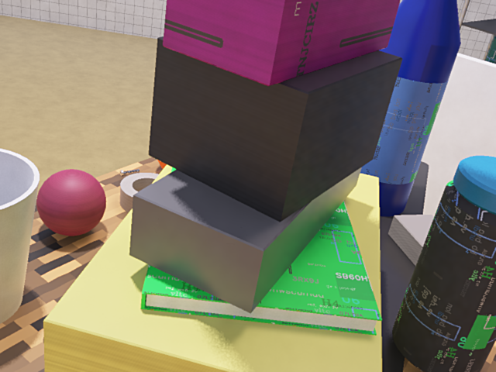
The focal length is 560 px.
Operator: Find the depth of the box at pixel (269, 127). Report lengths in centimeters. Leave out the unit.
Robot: 27
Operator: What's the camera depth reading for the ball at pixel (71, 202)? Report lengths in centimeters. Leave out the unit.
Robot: 45
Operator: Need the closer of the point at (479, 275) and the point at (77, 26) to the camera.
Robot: point at (479, 275)
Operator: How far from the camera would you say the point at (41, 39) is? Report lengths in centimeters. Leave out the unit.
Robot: 304
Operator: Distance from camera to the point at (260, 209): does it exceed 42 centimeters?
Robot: no
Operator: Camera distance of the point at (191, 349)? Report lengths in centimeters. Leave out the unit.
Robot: 27
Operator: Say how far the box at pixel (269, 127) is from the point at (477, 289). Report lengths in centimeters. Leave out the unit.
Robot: 19
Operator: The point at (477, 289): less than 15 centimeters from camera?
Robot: no
